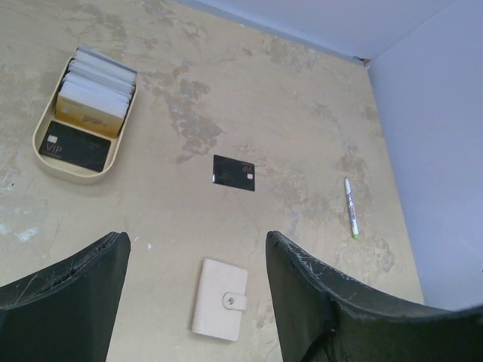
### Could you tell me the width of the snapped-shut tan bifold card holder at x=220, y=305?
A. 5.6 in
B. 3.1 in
B. 3.1 in

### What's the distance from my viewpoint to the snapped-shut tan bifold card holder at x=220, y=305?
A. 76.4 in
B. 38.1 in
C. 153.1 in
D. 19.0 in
D. 19.0 in

